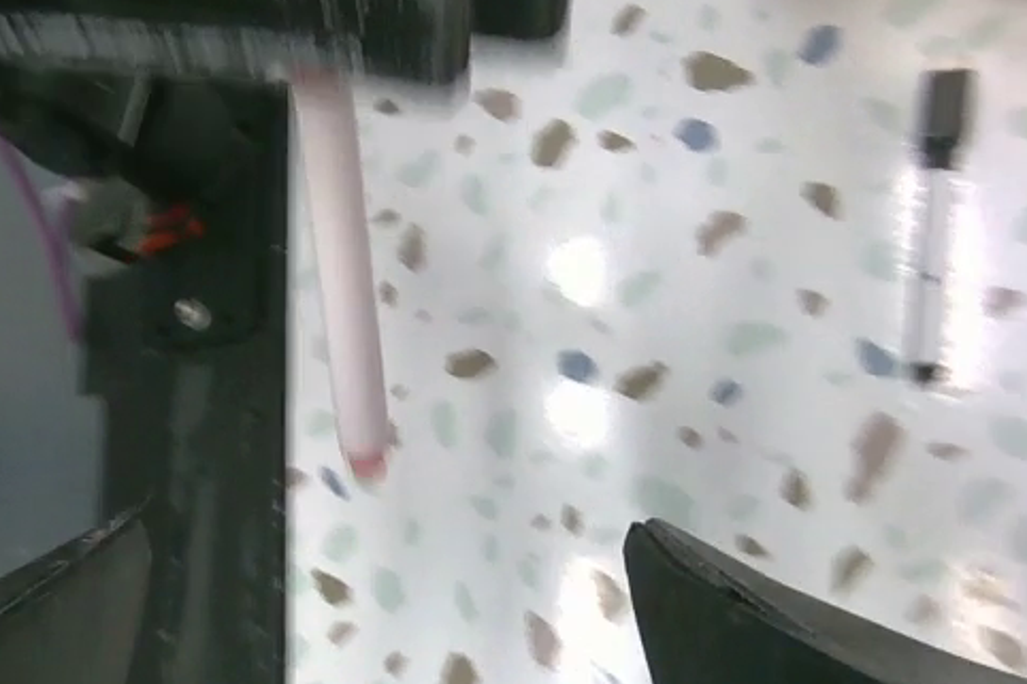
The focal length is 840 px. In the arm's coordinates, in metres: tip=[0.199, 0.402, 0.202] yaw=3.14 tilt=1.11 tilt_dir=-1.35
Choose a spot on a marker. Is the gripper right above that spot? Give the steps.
Marker: pixel (949, 90)
Spot straight below the gripper: (595, 570)
Gap right in the image ≈ 0.130 m
Gap up in the image ≈ 0.154 m
Image right, in the arm's axes = (cos(yaw), sin(yaw)) = (cos(3.14), sin(3.14)) = (-1.000, 0.002)
Image up, in the arm's axes = (-sin(yaw), cos(yaw)) = (-0.002, -1.000)
Move = gap right · image right + gap up · image up = 0.130 · (-1.000, 0.002) + 0.154 · (-0.002, -1.000) = (-0.130, -0.154) m
Goal = tip + move = (0.199, 0.402) + (-0.130, -0.154) = (0.069, 0.248) m
Length of the move = √((-0.130)² + (-0.154)²) = 0.202 m
Lined up (within 0.02 m)? 0.202 ≥ 0.02, so no
